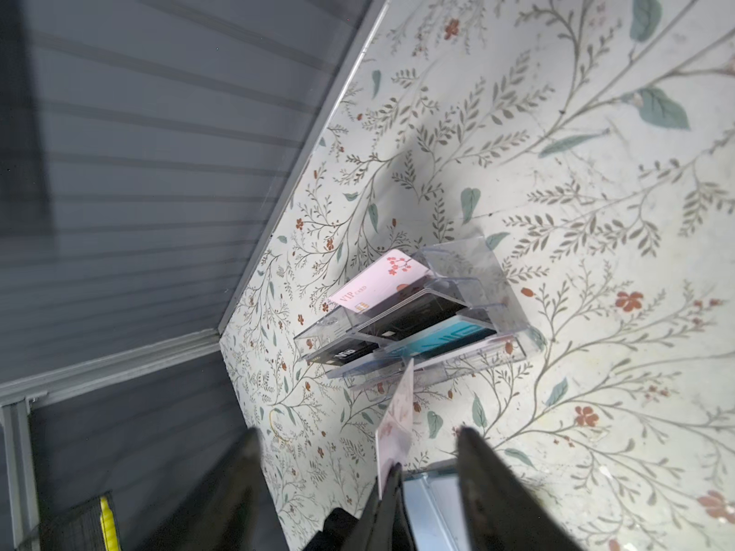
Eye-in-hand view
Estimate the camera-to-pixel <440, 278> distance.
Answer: 8.5 in.
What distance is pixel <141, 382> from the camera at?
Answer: 28.4 in.
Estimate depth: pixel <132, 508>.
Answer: 23.9 in.
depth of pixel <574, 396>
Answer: 9.7 in.
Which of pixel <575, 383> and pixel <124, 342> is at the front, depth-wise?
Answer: Pixel <575, 383>.
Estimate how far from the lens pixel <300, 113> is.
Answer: 16.7 in.
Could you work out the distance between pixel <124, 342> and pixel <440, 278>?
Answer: 29.8 in.
